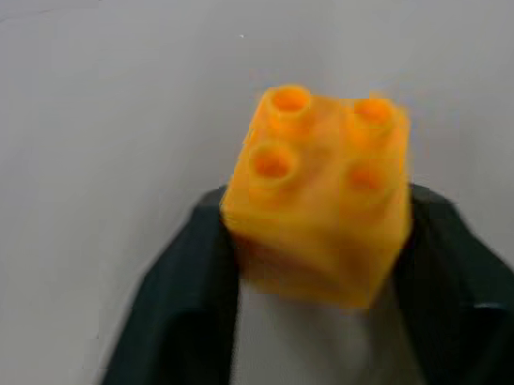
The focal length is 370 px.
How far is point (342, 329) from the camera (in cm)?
8.5
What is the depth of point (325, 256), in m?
0.071
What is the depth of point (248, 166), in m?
0.072
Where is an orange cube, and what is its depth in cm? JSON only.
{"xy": [319, 194], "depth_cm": 6.9}
